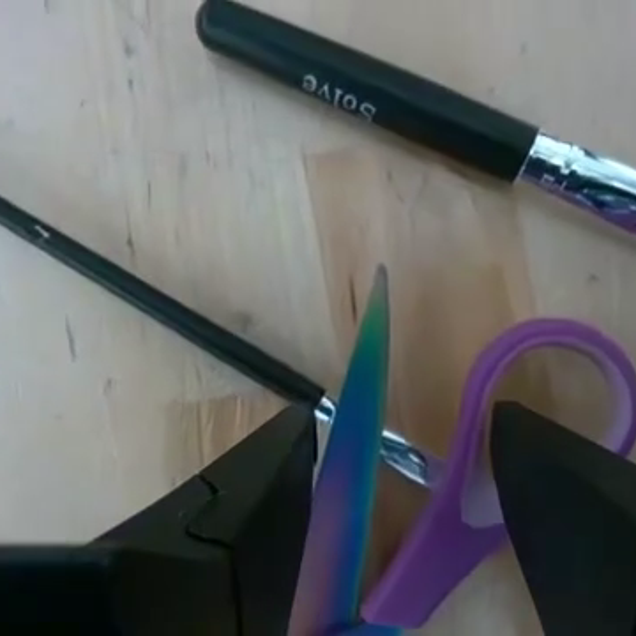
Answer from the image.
Q: The gripper needs to line up with the purple scissors seen at 553,333; what side-to-side move does that take?
A: Right 30mm.
Q: Camera-to-purple scissors seen at 553,333 range?
A: 114mm.
